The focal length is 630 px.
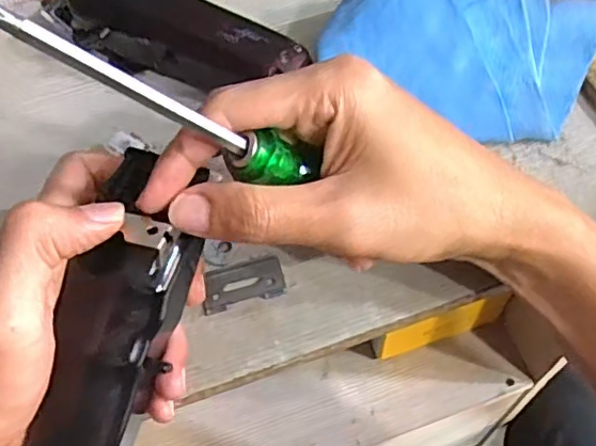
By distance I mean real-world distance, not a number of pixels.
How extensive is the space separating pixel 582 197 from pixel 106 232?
0.774ft

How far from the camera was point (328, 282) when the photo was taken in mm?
312

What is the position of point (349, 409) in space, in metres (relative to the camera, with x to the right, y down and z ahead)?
(0.045, 0.162, 0.549)

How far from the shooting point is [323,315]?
304 millimetres

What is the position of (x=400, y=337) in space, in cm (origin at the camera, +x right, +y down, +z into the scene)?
(8.8, 9.9, 54.4)

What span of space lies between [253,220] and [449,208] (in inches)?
2.91

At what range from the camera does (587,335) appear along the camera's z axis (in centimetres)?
26.9

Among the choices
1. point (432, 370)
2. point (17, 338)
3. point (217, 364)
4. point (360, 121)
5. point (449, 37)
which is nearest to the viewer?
point (17, 338)

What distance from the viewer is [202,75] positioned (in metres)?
0.354

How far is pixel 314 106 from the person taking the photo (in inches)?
9.10

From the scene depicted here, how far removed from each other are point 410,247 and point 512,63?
14.2 centimetres

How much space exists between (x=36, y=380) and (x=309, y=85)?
0.142 m

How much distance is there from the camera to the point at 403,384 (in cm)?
55.7

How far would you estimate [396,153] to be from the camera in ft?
0.767

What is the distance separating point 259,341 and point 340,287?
0.048 meters

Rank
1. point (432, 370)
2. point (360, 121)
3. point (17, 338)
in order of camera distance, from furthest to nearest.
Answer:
1. point (432, 370)
2. point (360, 121)
3. point (17, 338)

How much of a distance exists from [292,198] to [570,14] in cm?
20.9

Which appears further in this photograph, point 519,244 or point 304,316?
point 304,316

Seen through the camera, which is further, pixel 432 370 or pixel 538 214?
pixel 432 370

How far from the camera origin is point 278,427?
0.543 m

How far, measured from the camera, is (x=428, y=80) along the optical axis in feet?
1.091

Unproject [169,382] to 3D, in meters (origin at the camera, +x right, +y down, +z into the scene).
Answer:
(-0.054, 0.066, 0.263)

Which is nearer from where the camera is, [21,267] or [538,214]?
[21,267]
